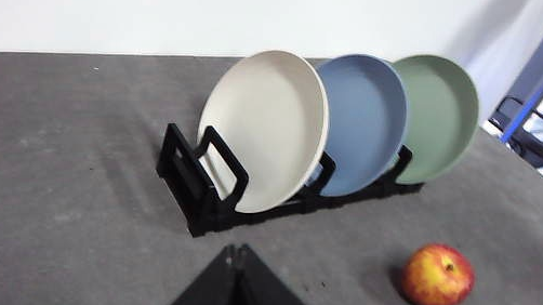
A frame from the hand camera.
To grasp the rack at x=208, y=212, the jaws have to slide left.
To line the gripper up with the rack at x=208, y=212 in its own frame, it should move 0.032 m to the left and 0.176 m down.
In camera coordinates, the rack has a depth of 0.554 m.
